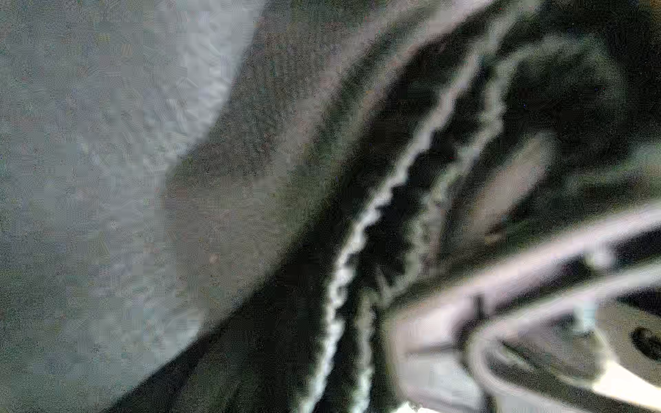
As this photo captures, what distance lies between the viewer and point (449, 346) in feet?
0.20

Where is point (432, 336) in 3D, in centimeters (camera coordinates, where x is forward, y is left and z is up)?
(6.0, -2.8, -3.2)

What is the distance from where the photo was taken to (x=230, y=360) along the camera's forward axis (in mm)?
60

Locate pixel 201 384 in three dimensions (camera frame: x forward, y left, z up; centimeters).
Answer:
(5.8, 3.1, -4.2)

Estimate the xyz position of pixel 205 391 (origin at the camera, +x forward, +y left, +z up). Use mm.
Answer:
(58, 30, -44)

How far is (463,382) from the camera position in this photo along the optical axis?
6.3 centimetres

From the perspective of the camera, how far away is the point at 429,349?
0.06 metres

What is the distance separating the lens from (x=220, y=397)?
2.27 inches

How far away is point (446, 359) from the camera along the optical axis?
0.06 metres

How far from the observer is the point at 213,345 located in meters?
0.06

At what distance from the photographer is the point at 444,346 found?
0.06 m

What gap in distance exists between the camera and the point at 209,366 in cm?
5.9
